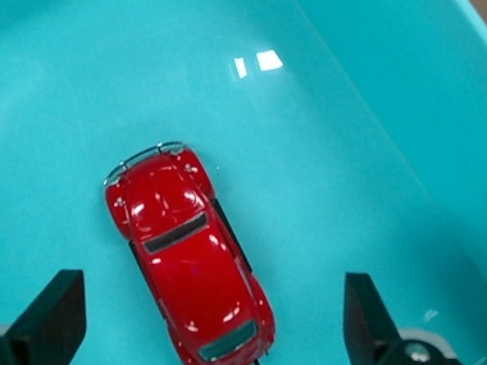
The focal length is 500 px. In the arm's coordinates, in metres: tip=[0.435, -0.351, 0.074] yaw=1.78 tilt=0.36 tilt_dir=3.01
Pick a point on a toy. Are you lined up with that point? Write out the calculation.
Toy: pixel (160, 196)
Spot straight below the gripper: (210, 274)
Error right in the image ≈ -0.022 m
Error up in the image ≈ 0.033 m
Image right, in the arm's axes = (cos(yaw), sin(yaw)) = (cos(1.78), sin(1.78)) = (-0.208, 0.978)
Image up, in the arm's axes = (-sin(yaw), cos(yaw)) = (-0.978, -0.208)
Move = error right × image right + error up × image up = -0.022 × (-0.208, 0.978) + 0.033 × (-0.978, -0.208) = (-0.028, -0.028) m
Target = tip + move = (0.435, -0.351) + (-0.028, -0.028) = (0.407, -0.379) m
Length of the move = √((-0.028)² + (-0.028)²) = 0.040 m
Lined up (within 0.02 m)? 0.040 ≥ 0.02, so no
